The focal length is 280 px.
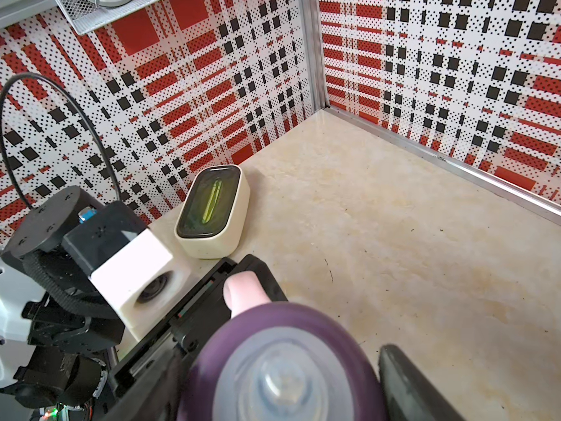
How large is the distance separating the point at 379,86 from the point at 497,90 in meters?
0.253

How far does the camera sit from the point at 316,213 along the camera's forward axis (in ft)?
1.961

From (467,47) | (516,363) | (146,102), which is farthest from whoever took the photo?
(146,102)

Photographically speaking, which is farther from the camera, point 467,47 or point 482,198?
point 482,198

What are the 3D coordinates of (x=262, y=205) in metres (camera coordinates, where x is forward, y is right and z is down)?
(0.647, -0.042, -0.012)

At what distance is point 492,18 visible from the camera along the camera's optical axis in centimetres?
44.6

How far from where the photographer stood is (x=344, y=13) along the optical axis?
25.64 inches

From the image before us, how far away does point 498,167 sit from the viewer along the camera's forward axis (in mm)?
574

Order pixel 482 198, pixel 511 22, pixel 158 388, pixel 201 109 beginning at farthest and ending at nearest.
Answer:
pixel 201 109 → pixel 482 198 → pixel 511 22 → pixel 158 388

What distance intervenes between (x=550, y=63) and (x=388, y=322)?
1.419 feet

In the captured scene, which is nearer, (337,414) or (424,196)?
(337,414)

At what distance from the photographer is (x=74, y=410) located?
0.433 metres

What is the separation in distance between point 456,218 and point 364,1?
1.494ft

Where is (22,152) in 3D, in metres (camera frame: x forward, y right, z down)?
(0.514, -0.477, -0.100)

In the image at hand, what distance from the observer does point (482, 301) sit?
42.8 centimetres

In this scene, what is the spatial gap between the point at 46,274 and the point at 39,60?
471mm

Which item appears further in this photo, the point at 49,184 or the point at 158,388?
the point at 49,184

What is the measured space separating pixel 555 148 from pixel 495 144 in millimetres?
91

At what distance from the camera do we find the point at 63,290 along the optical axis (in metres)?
0.185

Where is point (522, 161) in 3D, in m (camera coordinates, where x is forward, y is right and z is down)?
(0.535, 0.454, -0.085)

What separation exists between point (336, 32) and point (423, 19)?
0.757ft

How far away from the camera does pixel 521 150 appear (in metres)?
0.524

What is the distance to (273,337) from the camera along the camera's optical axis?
90 millimetres
